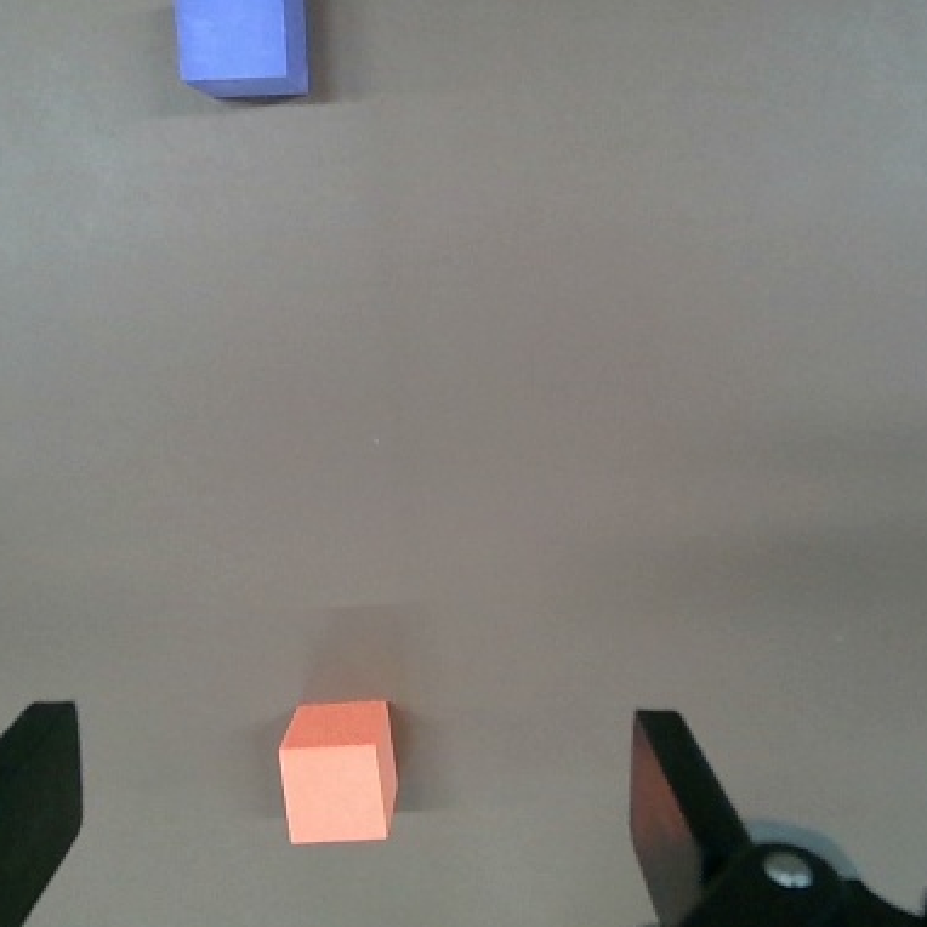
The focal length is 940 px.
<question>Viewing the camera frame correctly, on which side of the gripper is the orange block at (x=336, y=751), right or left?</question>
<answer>left</answer>
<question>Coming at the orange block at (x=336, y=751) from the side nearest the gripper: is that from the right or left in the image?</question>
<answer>right</answer>
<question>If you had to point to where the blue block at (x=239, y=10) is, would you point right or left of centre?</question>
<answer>left</answer>
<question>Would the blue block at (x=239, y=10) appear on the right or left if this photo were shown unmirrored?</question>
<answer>left</answer>
